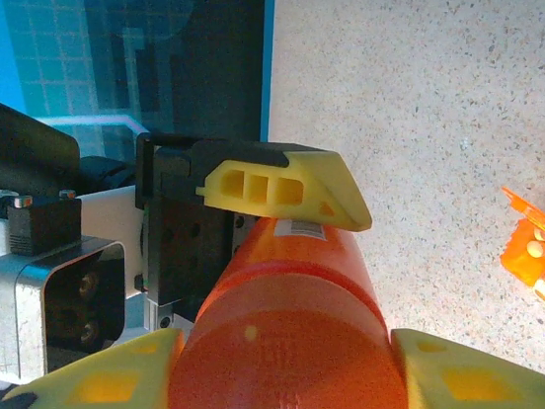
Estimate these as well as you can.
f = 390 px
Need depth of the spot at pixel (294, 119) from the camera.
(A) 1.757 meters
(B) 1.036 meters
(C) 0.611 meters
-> (C) 0.611 meters
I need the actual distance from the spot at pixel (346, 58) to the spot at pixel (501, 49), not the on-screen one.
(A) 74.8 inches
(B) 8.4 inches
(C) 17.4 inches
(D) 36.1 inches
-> (B) 8.4 inches
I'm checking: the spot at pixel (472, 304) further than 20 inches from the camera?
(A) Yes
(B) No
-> (B) No
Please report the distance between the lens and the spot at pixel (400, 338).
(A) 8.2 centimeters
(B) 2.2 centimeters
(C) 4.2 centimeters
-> (A) 8.2 centimeters
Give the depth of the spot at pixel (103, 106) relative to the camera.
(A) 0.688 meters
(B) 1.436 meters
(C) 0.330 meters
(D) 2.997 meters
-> (A) 0.688 meters
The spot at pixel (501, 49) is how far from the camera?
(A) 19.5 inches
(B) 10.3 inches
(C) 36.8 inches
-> (B) 10.3 inches
